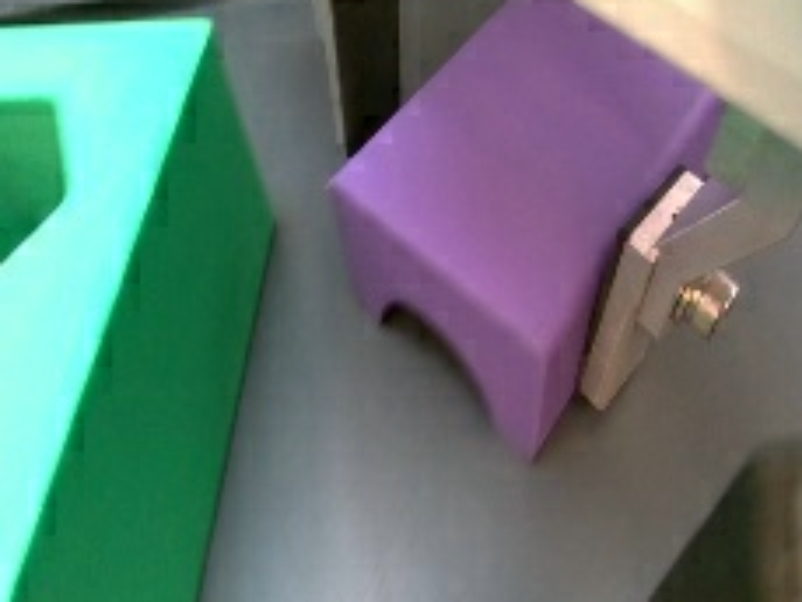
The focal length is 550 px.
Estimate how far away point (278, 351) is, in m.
0.146
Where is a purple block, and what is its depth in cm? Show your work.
Location: (492, 208)
Endpoints: (389, 126), (610, 268)
Apparent size = sqrt((610 - 389)^2 + (268 - 126)^2) = 263 px
Actual size ≈ 5.8 cm
Depth = focal length * actual size / apparent size = 550 * 5.8 / 263 = 12.1 cm
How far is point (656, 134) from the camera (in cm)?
12.5
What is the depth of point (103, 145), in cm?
10.9
